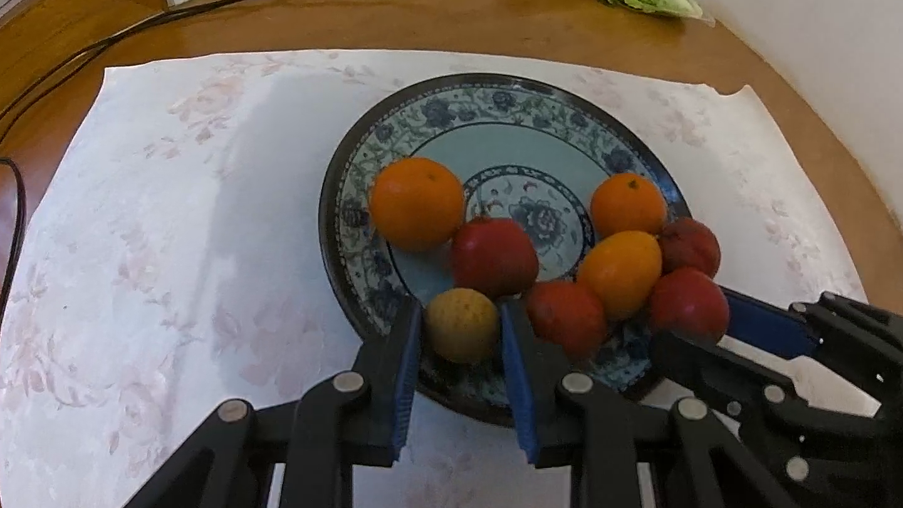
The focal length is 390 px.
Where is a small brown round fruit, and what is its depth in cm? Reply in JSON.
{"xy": [460, 318], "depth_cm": 11.2}
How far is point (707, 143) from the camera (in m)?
0.25
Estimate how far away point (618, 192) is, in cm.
15.7
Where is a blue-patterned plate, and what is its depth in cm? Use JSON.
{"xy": [530, 151], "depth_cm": 19.6}
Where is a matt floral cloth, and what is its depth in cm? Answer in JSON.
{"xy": [172, 286], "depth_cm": 12.7}
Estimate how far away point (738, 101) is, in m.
0.30
